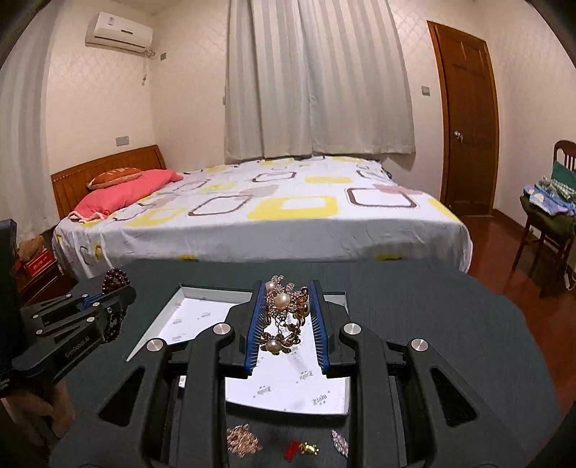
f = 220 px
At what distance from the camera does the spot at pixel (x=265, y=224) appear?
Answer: 577 mm
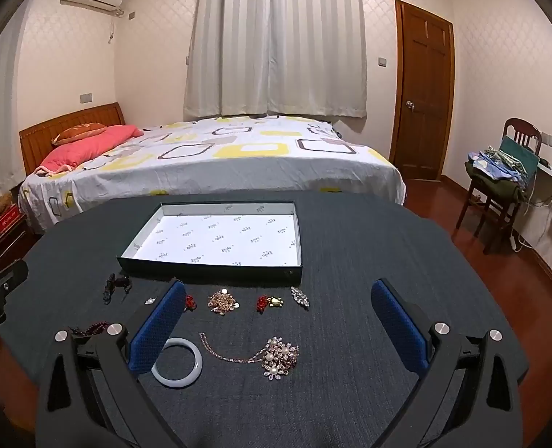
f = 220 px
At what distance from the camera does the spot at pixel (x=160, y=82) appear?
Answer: 1670 mm
